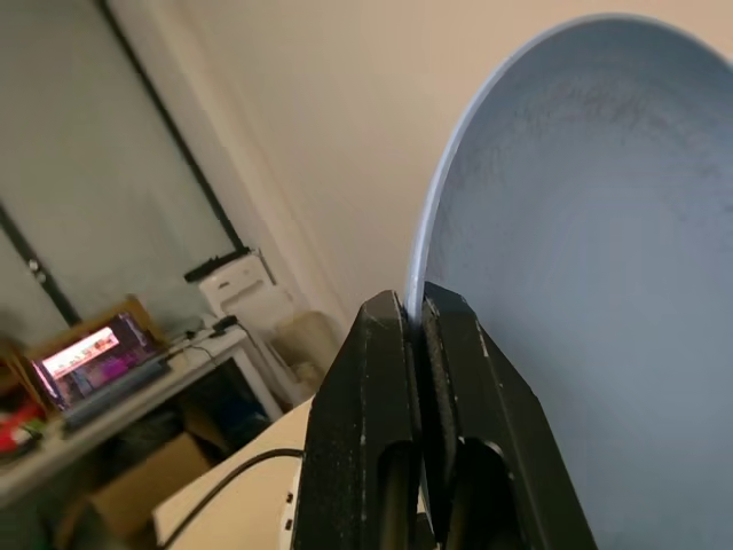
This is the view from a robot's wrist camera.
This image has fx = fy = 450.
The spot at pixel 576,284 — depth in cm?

13.1 cm.

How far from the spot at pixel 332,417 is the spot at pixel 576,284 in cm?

9.6 cm.

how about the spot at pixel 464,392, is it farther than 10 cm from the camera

No.

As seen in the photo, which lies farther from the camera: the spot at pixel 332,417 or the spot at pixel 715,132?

The spot at pixel 715,132.

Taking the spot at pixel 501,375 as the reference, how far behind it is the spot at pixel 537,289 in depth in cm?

5.7 cm.

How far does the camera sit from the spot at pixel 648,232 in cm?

14.8 cm.

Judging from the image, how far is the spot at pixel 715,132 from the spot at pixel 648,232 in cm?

4.7 cm.

